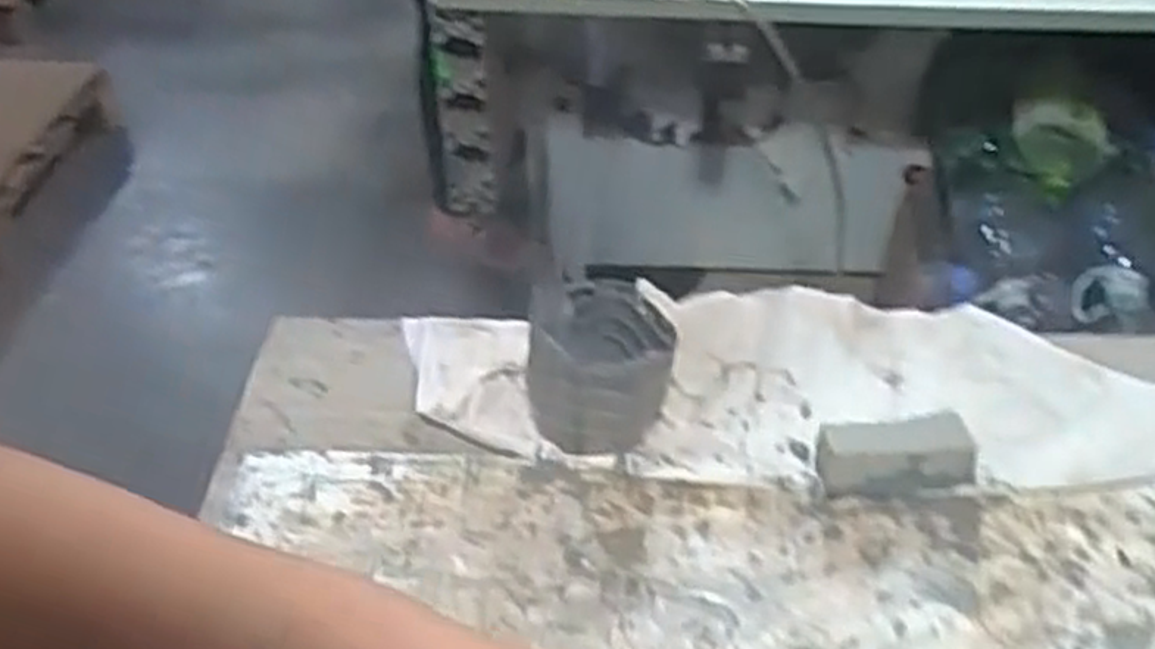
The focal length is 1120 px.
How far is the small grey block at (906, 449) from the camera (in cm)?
53.0
